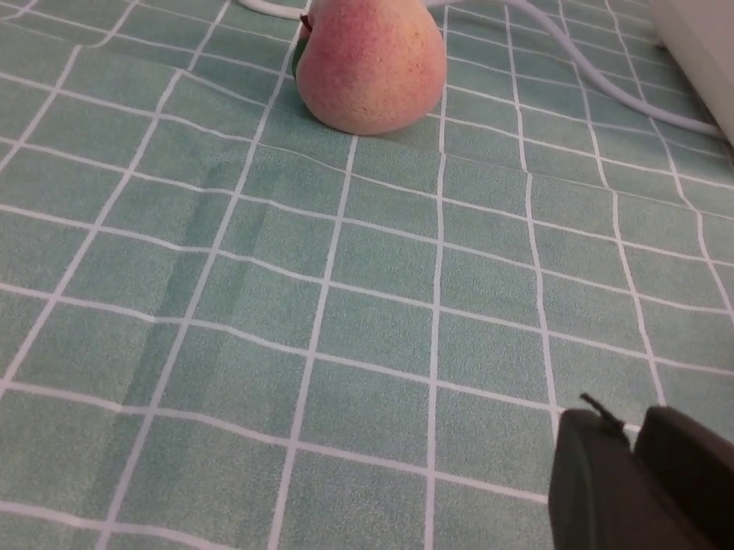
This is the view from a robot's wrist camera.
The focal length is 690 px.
How far off is pixel (509,76) from whoever took this picture? Answer in a sentence.

The z-distance from the camera to pixel (509,76) is 473 millimetres.

How far off is pixel (345,433) from whoever took this picture? Answer in a sentence.

The z-distance from the camera to pixel (345,433) is 230 millimetres.

How far off is pixel (371,529) from whoever took this picture? Answer in a sentence.

The z-distance from the camera to pixel (371,529) is 209 millimetres.

How far off is pixel (53,269) from whoever took this picture? Answer in a sentence.

The z-distance from the camera to pixel (53,269) is 239 millimetres.

How far off is pixel (30,48) from whoever took this picture? Answer in a sentence.

The z-distance from the camera to pixel (30,48) is 324 millimetres.

